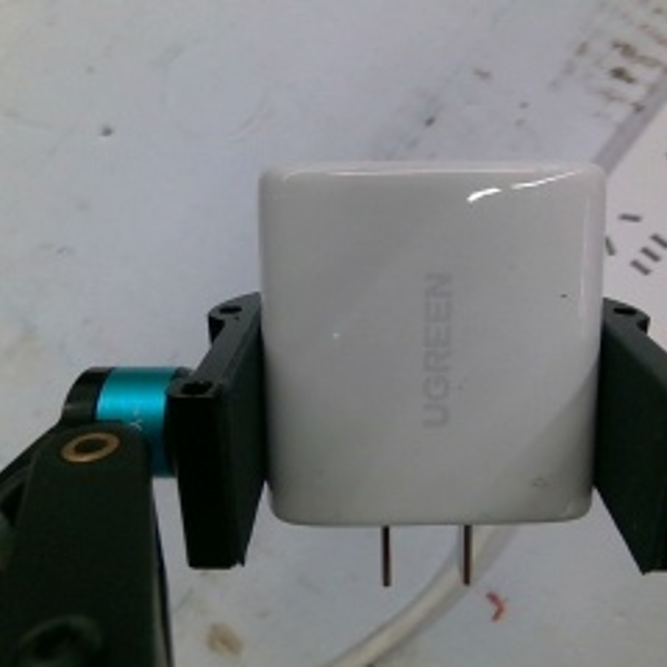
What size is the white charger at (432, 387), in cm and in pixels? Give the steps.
True size ~ 5.5 cm
Endpoints: (432, 165), (432, 523)
Size in pixels = 523 - 165 = 358 px
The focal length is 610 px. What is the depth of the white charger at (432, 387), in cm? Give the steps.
Depth = focal length * true size / size in pixels = 610 * 5.5 / 358 = 9.4 cm
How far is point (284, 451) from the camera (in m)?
0.094
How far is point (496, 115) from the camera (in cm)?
26.3
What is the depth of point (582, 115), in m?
0.260
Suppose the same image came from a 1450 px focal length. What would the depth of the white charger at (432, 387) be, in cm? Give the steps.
Depth = focal length * true size / size in pixels = 1450 * 5.5 / 358 = 22.3 cm
